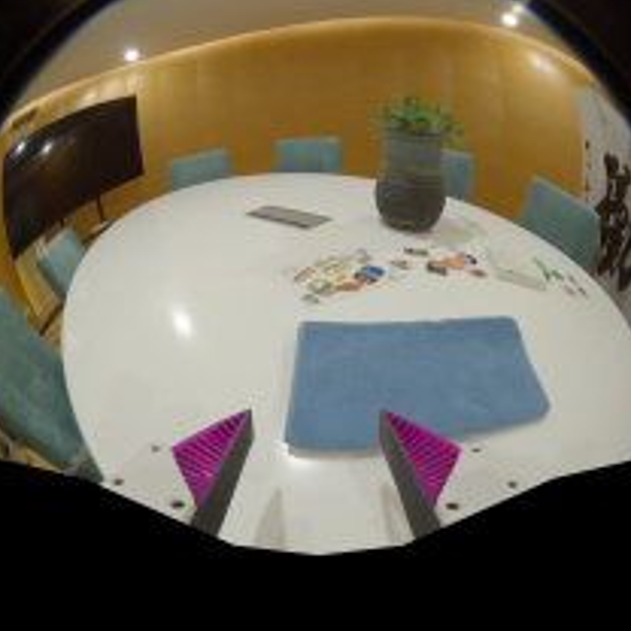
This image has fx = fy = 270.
Input: Quick one: depth of the surface at <359, 198>?
Output: 95.1 cm
Input: The surface at <326, 359> — depth?
Output: 33.1 cm
Input: From the camera's point of view, which is nearer: the surface at <107, 247> or the surface at <204, 113>?
Output: the surface at <107, 247>
Input: Along the viewing direction, how far away is the surface at <289, 404>?
Output: 27.9 cm
